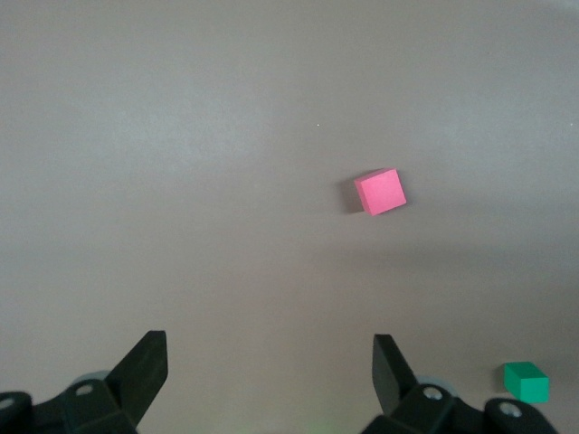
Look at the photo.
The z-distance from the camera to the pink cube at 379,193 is 55.8 centimeters.
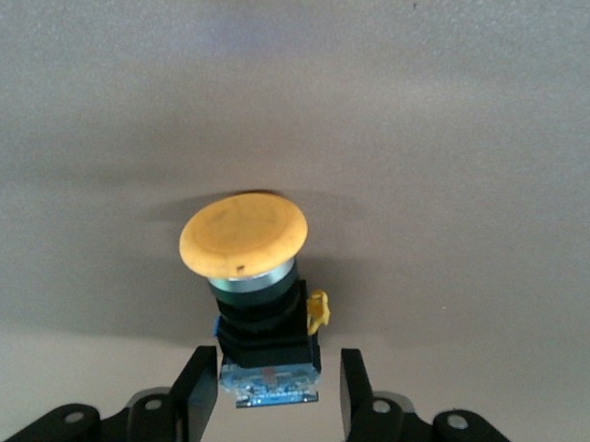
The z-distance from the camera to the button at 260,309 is 12.9 centimeters.
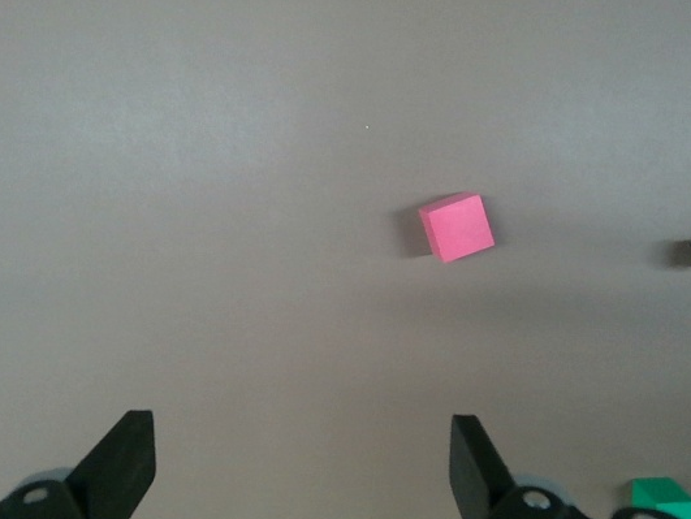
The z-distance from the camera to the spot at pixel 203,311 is 62.0 centimeters.
